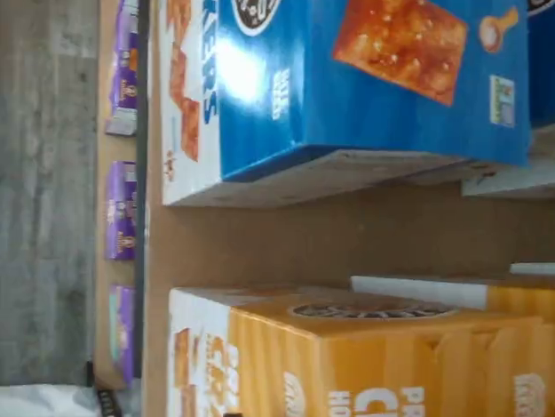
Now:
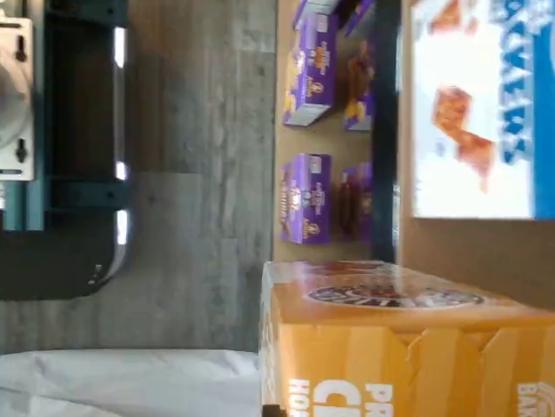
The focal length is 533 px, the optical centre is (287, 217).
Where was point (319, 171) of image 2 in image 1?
[134, 179]
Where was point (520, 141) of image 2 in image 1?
[213, 95]
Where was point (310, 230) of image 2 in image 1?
[125, 244]
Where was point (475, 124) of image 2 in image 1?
[189, 87]
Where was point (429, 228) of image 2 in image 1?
[183, 217]
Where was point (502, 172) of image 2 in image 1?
[204, 134]
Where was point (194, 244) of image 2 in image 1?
[1, 266]
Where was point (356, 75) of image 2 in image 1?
hidden
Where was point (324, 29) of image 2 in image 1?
[136, 31]
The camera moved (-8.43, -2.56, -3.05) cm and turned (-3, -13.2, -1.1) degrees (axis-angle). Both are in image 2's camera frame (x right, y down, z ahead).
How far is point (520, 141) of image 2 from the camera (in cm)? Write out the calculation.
In image 1: (213, 95)
Lens distortion: small
Corrected for the turn = (213, 95) rotated by (3, 13.2, 1.1) degrees = (339, 66)
Shift in x = 339 − 520 = -181 px
Pixels from centre = 339 − 287 = 52 px
Depth = (focal length × move right − pixels from centre × move ahead) / shift = (533 × (-8.43) − 52 × (-3.05)) / (-181) = (-4493.19 − (-158.6)) / (-181) = -4334.59 / (-181) = 23.9 cm
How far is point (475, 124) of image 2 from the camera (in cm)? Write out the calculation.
In image 1: (189, 87)
Lens distortion: small
Corrected for the turn = (189, 87) rotated by (3, 13.2, 1.1) degrees = (315, 58)
Shift in x = 315 − 475 = -160 px
Pixels from centre = 315 − 287 = 28 px
Depth = (focal length × move right − pixels from centre × move ahead) / shift = (533 × (-8.43) − 28 × (-3.05)) / (-160) = (-4493.19 − (-85.4)) / (-160) = -4407.79 / (-160) = 27.5 cm
